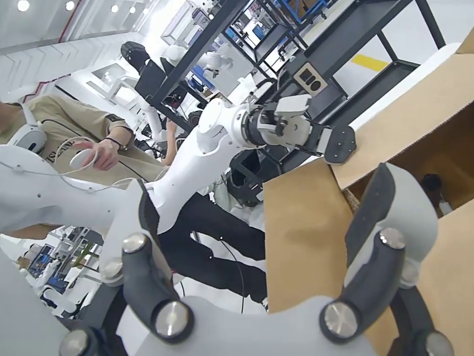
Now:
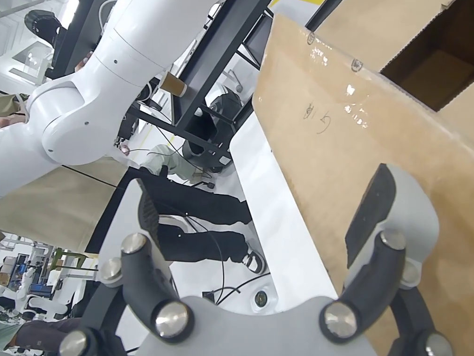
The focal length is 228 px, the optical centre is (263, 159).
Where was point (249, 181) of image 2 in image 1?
hidden
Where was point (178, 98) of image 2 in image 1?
hidden
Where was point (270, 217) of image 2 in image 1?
hidden
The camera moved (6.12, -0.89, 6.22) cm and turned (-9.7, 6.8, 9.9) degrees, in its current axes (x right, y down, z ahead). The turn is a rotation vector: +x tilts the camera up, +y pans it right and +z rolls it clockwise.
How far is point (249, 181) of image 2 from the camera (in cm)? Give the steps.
In image 1: hidden, so can't triangulate
Estimated depth ≈ 53.0 cm
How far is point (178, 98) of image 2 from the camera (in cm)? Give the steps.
In image 1: hidden, so can't triangulate
Estimated depth ≈ 87.2 cm
